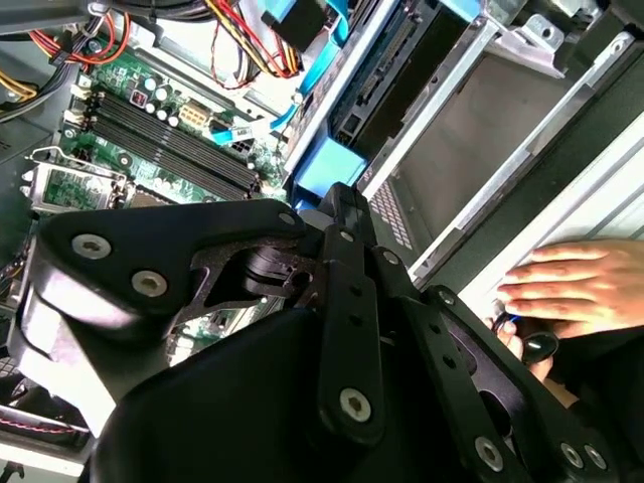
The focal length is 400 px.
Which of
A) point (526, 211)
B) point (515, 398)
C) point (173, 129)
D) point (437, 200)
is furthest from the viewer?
point (173, 129)

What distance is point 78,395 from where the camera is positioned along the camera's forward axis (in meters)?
0.069

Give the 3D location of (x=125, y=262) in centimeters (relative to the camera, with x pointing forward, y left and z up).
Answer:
(7.2, 3.6, -0.4)

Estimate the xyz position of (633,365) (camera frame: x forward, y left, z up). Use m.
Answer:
(0.517, -0.411, -0.166)

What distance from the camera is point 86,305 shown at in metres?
0.066

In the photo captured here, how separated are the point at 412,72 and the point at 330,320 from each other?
123 millimetres

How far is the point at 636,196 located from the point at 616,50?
0.291 metres

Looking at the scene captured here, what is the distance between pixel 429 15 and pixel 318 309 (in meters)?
0.126

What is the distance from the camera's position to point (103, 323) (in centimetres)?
6.7

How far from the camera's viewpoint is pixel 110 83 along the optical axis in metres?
0.290

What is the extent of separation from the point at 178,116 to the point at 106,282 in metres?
0.262

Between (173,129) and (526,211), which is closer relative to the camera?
(526,211)

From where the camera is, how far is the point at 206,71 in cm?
29.6

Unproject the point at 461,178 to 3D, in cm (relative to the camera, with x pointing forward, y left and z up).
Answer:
(23.8, -8.4, 3.6)

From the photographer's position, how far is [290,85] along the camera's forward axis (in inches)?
11.88

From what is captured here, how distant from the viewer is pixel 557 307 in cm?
38.1

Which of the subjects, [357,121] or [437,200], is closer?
[357,121]

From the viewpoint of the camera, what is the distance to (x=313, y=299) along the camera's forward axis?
3.81 inches

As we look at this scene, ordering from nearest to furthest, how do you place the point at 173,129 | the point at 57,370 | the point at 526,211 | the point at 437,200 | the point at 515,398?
the point at 57,370 < the point at 515,398 < the point at 526,211 < the point at 437,200 < the point at 173,129

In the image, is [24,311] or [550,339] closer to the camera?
[24,311]

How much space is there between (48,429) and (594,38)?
0.380 metres

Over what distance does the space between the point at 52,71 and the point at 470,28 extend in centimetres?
29.8

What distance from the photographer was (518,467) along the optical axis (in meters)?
0.068
